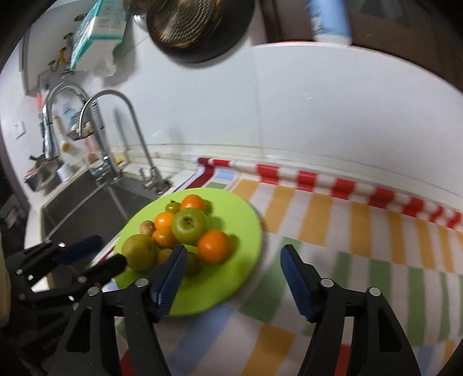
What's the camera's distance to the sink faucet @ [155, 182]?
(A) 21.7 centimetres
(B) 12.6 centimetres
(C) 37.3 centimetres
C
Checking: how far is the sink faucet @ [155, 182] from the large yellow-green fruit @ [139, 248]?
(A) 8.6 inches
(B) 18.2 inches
A
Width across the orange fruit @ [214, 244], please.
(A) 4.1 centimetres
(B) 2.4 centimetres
A
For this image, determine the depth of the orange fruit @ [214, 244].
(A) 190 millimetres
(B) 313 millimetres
A
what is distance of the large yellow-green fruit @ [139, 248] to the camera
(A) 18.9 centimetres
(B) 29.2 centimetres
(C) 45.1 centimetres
A
